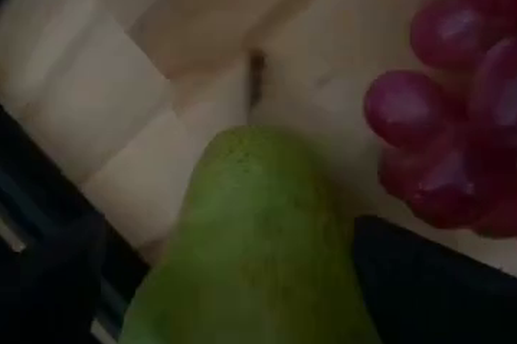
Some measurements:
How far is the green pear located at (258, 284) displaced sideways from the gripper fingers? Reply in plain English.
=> The lateral offset of the green pear located at (258, 284) from the gripper fingertips is 0.1 inches to the right.
